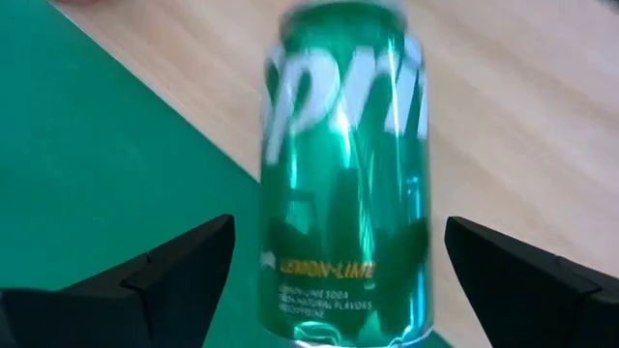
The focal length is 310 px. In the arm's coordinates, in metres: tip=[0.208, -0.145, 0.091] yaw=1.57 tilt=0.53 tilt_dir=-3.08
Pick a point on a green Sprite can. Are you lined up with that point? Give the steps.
Green Sprite can: at (344, 286)
Where the gripper would land: (345, 229)
Offset right in the picture ≈ -0.002 m
Offset up in the picture ≈ -0.014 m
Picture right, in the arm's axes = (cos(yaw), sin(yaw)) = (cos(1.57), sin(1.57)) = (0.001, 1.000)
Picture up, in the arm's axes = (-sin(yaw), cos(yaw)) = (-1.000, 0.001)
Move = offset right × picture right + offset up × picture up = -0.002 × (0.001, 1.000) + (-0.014) × (-1.000, 0.001) = (0.014, -0.002) m
Target = tip + move = (0.208, -0.145) + (0.014, -0.002) = (0.222, -0.147) m
Distance to move = √(0.014² + (-0.002)²) = 0.014 m
Lined up (within 0.02 m)? 0.014 < 0.02, so yes
